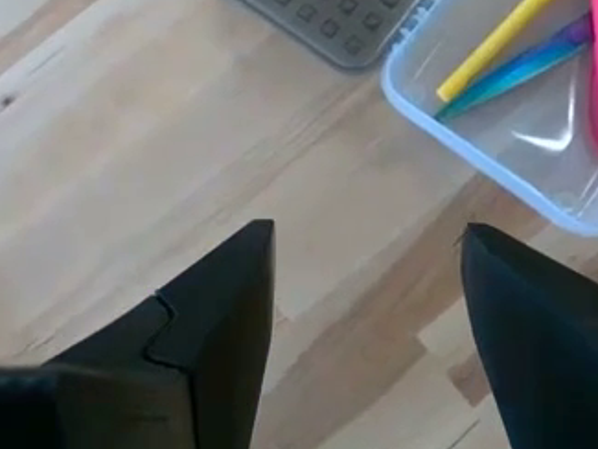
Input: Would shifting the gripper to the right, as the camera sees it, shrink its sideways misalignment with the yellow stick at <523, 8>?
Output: Yes.
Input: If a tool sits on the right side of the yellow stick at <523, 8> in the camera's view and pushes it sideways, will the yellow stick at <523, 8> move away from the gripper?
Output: No.
